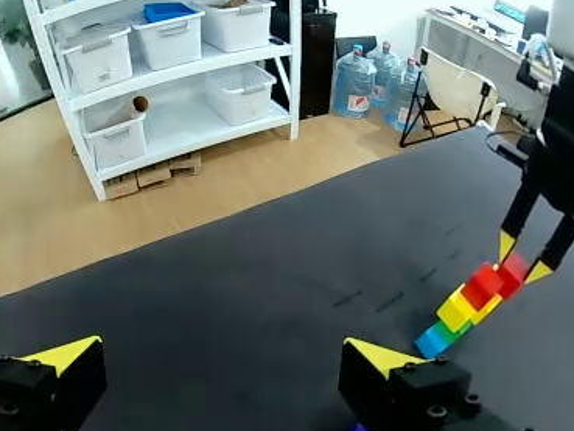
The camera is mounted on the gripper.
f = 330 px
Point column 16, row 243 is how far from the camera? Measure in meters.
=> About 1.219 m from the camera.
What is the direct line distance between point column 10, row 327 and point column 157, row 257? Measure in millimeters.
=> ~231 mm
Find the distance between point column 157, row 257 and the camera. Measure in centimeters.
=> Maybe 39.6 cm.
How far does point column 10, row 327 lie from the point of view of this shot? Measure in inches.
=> 11.4 in.
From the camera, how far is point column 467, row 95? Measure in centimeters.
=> Close to 143.0 cm.
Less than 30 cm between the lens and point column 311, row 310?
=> no
